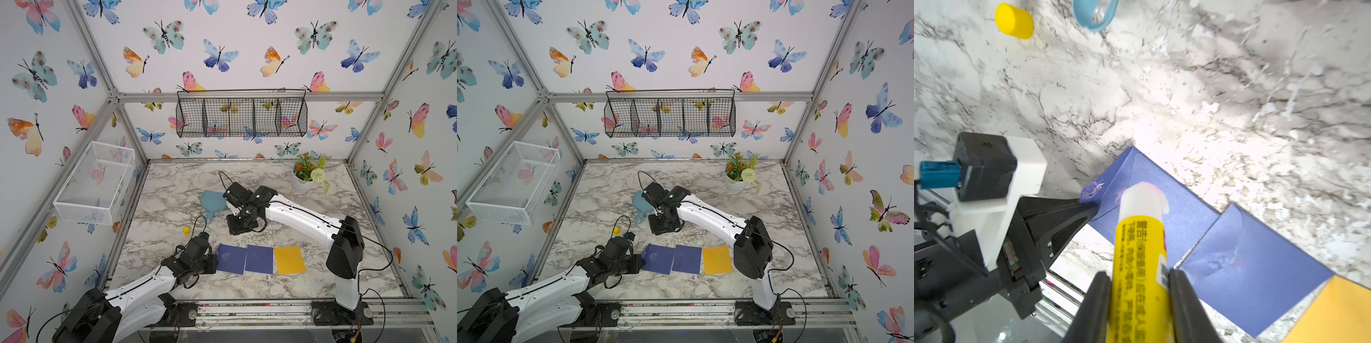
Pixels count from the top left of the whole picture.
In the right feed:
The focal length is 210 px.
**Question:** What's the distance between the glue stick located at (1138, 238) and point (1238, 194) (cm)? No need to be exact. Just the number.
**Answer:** 16

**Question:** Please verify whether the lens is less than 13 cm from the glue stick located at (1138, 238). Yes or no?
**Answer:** yes

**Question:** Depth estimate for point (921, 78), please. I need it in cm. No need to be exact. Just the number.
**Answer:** 28

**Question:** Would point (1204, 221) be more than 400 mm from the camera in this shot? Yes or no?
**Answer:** no

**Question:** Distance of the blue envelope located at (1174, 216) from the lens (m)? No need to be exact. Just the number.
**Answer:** 0.24

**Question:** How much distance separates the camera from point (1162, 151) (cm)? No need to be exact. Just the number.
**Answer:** 22

